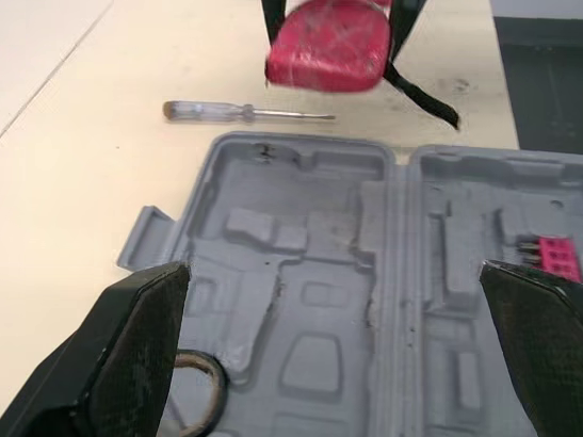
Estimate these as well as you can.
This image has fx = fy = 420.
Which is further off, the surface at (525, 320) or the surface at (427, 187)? surface at (427, 187)
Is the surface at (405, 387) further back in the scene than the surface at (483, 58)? No
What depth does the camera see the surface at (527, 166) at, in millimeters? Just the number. 243
